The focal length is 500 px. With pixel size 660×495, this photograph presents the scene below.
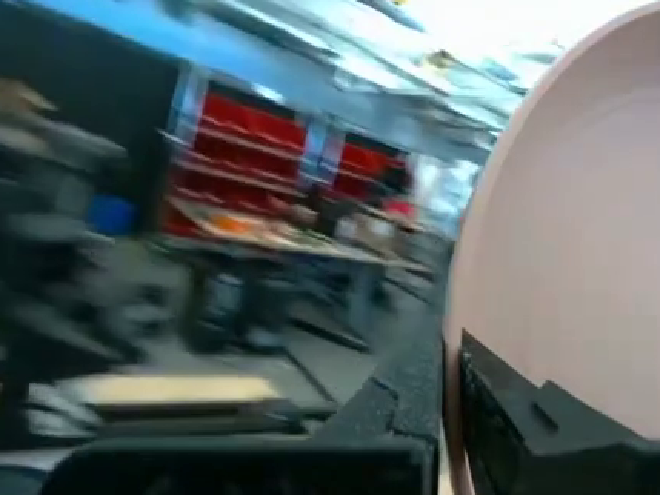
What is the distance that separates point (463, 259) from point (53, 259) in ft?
1.260

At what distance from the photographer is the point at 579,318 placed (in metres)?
0.126

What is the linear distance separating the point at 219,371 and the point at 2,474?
229.5 cm

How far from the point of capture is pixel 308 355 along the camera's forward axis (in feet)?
10.624

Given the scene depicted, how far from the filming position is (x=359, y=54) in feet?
15.180

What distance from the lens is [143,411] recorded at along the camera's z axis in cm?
70.7

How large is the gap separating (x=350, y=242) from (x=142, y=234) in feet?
5.820

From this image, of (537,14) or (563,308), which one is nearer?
(563,308)

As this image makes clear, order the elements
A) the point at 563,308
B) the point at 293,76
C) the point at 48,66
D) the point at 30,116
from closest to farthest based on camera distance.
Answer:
the point at 563,308 < the point at 30,116 < the point at 48,66 < the point at 293,76

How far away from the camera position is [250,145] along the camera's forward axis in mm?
4413

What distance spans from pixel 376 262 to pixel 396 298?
101.1 cm

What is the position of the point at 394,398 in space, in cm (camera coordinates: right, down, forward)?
(0.9, 2.1, 6.8)

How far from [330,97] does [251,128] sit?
0.815 metres

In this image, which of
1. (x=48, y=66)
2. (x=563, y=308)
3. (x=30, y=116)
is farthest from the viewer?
(x=48, y=66)

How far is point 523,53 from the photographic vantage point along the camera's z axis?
14.484 feet

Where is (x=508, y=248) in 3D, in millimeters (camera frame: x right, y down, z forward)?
(44, 0, 119)

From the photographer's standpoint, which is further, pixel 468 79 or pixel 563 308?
pixel 468 79

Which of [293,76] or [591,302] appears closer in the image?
[591,302]

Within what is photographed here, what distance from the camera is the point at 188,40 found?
423.8 centimetres

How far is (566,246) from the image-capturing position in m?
0.127

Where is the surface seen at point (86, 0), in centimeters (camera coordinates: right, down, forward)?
(-181.7, -186.2, 396.1)

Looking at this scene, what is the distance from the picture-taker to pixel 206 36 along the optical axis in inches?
168.78

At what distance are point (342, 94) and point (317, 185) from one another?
0.885 meters
